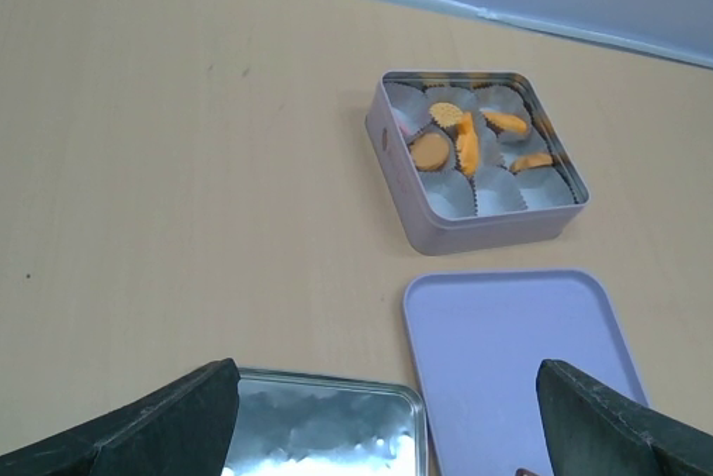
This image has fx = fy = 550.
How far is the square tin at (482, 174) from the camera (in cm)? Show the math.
True size ~ 18.8 cm
Endpoints: (443, 72), (509, 244)
Size in the image = sqrt((509 - 443)**2 + (244 - 72)**2) = 184 px
Depth = focal length * true size / size in the image = 550 * 18.8 / 184 = 56.2 cm
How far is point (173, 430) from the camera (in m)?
0.110
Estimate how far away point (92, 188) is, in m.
0.447
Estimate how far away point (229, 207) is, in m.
0.478
